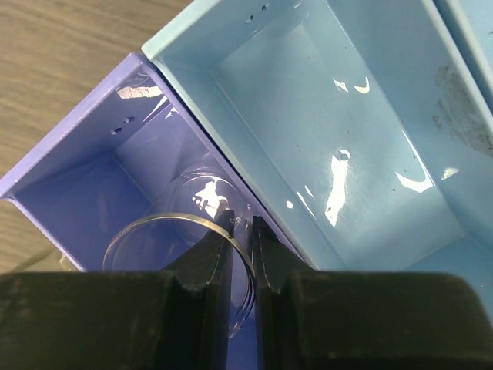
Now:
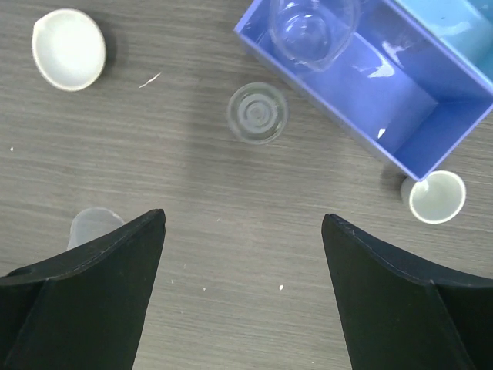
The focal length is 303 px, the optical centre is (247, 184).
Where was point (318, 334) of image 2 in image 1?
out of view
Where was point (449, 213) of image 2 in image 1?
out of view
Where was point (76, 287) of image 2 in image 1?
on the gripper
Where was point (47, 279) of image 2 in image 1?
on the gripper
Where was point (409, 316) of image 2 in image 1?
on the gripper
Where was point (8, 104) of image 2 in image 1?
out of view
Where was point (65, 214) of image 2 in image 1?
out of view
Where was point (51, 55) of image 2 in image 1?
out of view
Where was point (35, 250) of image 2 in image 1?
out of view
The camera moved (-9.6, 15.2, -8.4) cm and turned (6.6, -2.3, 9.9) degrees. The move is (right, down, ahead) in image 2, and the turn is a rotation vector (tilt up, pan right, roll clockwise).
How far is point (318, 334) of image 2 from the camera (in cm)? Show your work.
In image 1: out of view, so can't triangulate
Depth ≈ 32.0 cm
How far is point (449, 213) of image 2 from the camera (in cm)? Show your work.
In image 1: out of view, so can't triangulate
Depth ≈ 25.1 cm
